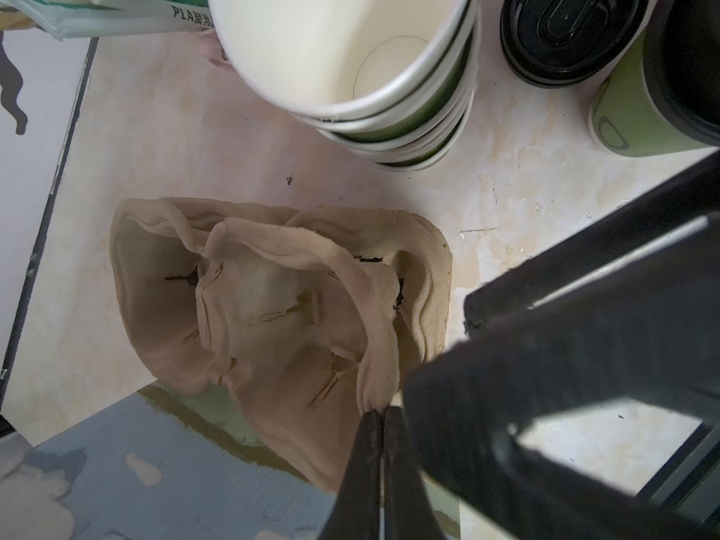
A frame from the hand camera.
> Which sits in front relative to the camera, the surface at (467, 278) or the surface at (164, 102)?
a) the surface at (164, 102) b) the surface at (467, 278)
b) the surface at (467, 278)
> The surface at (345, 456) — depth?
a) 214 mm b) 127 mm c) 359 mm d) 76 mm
b) 127 mm
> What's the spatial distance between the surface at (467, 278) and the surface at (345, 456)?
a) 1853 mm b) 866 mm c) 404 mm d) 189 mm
d) 189 mm
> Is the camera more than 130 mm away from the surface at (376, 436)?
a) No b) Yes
a) No
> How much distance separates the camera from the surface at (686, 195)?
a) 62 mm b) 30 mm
a) 62 mm
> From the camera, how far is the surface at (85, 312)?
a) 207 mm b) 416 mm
b) 416 mm
